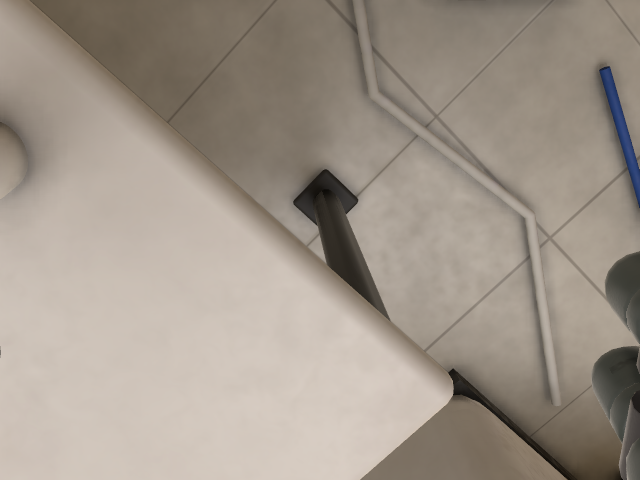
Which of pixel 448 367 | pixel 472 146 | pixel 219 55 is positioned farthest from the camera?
pixel 448 367

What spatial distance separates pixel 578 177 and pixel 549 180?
0.246ft

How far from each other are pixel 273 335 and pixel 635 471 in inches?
20.19

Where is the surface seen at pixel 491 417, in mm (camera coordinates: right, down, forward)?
(443, 459, 1471)

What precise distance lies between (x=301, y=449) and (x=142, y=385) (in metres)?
0.192

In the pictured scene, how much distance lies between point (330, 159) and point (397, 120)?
18.4cm

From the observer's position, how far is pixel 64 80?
0.501 m

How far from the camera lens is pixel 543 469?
145.3cm

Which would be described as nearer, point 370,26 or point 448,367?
point 370,26

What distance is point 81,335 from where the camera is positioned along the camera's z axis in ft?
1.906

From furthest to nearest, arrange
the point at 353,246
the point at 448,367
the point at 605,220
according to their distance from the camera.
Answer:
the point at 448,367 > the point at 605,220 > the point at 353,246

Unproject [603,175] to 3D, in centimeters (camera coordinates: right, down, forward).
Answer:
(71.8, -16.3, 144.2)

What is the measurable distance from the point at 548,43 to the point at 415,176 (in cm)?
43.0

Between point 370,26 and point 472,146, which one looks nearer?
point 370,26

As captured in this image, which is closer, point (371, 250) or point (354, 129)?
point (354, 129)

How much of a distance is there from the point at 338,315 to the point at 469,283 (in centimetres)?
99.1

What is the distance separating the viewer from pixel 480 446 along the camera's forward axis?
4.361 ft

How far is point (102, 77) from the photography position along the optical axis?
513mm

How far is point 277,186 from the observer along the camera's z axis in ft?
4.555

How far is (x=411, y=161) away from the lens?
139.3 centimetres

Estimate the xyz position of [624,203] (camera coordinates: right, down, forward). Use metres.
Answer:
(0.787, -0.094, 1.471)

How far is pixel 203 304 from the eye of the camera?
22.83 inches

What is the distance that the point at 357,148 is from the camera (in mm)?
1373
